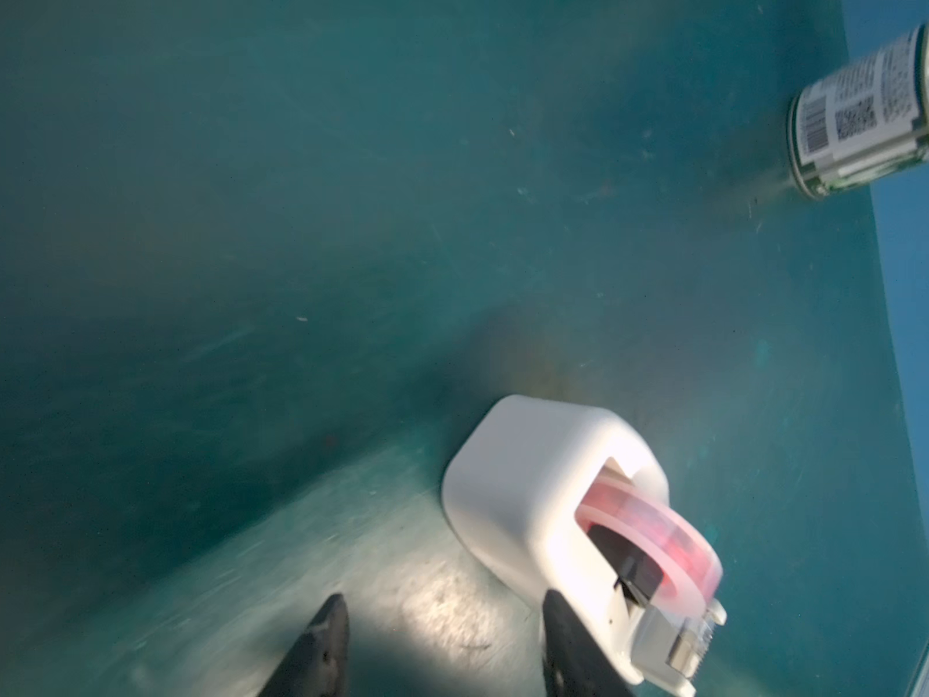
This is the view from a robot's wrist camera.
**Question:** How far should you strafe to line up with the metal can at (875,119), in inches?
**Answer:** 9.7 in right.

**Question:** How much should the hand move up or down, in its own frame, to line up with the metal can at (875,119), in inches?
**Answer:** 4.0 in up.

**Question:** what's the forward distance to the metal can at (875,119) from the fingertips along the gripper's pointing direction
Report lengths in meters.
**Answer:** Roughly 0.195 m.

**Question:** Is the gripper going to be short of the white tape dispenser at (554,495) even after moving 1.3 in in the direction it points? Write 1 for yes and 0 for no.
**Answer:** 0

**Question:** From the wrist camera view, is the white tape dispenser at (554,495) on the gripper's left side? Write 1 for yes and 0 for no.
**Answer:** 0

